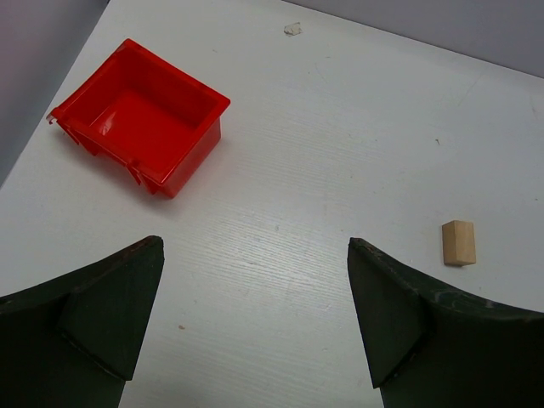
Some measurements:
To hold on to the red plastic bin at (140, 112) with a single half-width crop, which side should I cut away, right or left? right
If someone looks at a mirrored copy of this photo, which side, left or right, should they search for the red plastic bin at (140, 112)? right
